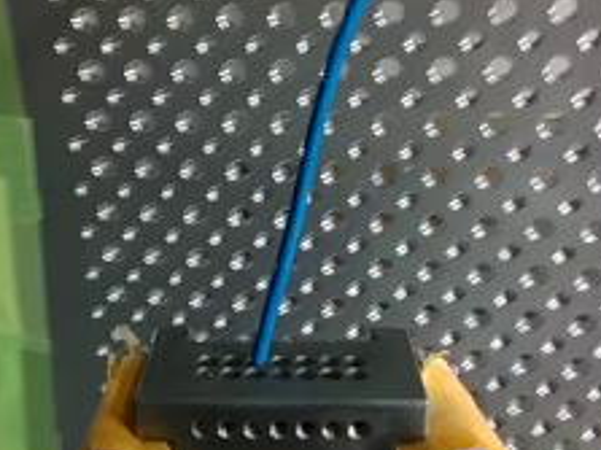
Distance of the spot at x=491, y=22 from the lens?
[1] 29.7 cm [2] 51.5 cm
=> [1] 29.7 cm
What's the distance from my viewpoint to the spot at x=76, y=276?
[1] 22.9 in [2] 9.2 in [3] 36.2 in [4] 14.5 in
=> [4] 14.5 in
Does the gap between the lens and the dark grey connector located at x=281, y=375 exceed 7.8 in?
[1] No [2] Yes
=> [1] No
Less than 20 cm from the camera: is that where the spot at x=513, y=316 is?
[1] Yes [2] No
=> [2] No
